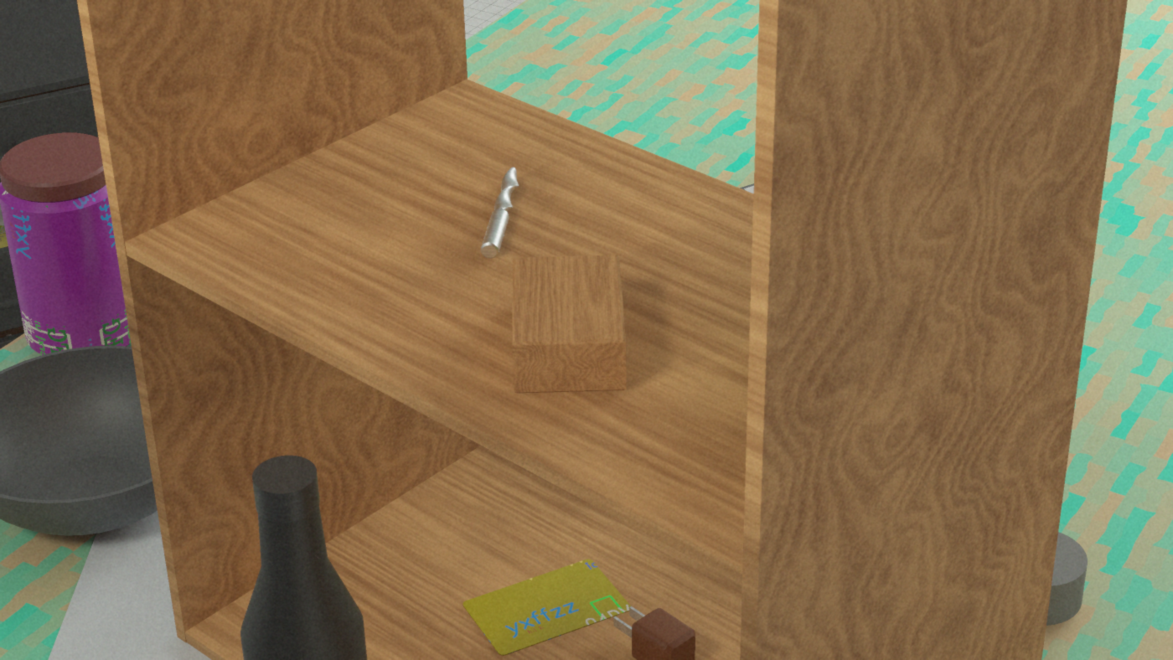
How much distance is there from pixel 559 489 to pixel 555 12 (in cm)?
75.1

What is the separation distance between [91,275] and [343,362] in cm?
51.0

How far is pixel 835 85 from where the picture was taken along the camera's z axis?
0.768 m

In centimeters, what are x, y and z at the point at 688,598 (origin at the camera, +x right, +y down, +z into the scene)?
(6.0, 15.8, 125.3)

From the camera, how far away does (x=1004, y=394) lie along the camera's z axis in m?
0.971

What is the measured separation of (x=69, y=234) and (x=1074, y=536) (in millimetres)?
688

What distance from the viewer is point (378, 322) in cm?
102.5

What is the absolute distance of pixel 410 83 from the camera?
1214mm

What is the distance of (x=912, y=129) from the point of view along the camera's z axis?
0.821m

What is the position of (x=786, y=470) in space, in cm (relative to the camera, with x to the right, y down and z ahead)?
(7.9, 5.6, 84.2)

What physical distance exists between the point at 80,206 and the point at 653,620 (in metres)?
0.506

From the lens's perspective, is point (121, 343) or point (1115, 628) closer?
point (1115, 628)

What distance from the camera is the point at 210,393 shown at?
1181 millimetres

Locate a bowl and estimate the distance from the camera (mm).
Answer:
(74, 443), 1398 mm

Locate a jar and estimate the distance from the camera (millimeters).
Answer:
(63,244), 1436 millimeters

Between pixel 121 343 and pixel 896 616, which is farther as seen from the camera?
pixel 121 343

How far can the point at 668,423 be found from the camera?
95.0cm

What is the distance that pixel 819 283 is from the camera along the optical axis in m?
0.810

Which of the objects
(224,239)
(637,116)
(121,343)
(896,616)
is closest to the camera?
(896,616)
